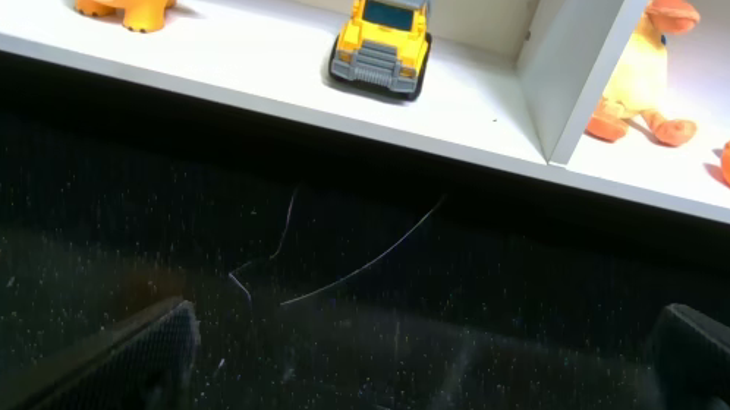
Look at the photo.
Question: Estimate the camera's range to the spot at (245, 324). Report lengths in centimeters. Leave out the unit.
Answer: 27.4

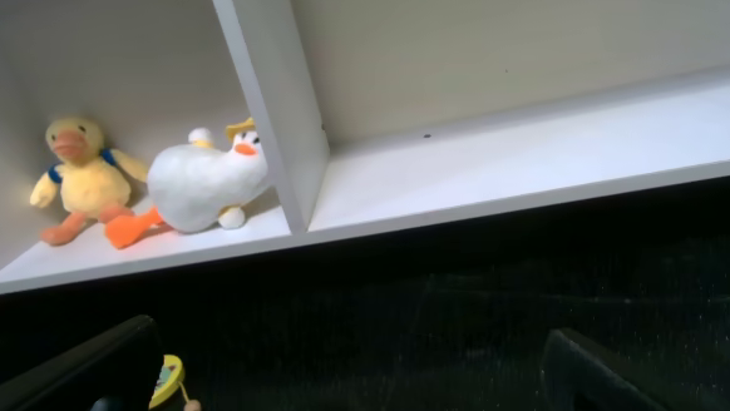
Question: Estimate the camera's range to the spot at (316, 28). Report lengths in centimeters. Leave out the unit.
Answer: 42.8

